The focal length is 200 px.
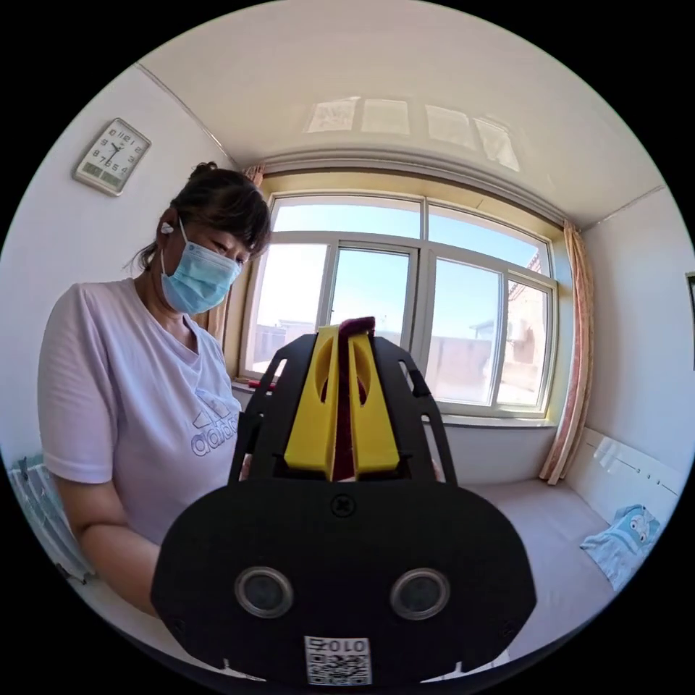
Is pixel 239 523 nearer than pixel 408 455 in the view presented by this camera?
Yes

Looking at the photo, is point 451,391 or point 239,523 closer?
point 239,523

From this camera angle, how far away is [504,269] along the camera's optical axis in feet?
4.377

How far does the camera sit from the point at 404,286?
1477mm

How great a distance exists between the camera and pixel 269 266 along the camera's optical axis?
1.634m

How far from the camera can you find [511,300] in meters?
1.377

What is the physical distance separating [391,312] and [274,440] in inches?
59.54

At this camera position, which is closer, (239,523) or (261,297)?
(239,523)

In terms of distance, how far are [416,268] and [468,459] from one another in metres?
1.504

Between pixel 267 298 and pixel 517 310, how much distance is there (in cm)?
219.8

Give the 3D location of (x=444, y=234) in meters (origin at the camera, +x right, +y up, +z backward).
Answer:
(0.824, 1.023, -1.436)

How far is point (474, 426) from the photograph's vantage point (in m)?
1.230

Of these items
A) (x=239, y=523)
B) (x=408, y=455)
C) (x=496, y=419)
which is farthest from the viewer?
(x=496, y=419)

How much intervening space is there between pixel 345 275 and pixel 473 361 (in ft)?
4.018

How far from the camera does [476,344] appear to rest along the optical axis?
1.413m

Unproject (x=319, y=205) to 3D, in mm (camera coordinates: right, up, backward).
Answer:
(-263, 1388, -1579)

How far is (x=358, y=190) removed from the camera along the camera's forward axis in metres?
1.497

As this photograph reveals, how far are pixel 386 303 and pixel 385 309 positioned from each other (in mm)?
46

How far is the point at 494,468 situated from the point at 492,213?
2.196 m

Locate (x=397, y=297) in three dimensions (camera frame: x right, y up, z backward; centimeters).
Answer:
(37.9, 43.6, -148.6)

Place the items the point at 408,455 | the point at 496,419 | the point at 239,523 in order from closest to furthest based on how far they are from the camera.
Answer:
the point at 239,523
the point at 408,455
the point at 496,419

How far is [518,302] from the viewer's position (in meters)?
1.371

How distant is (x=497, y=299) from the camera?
137.3 centimetres
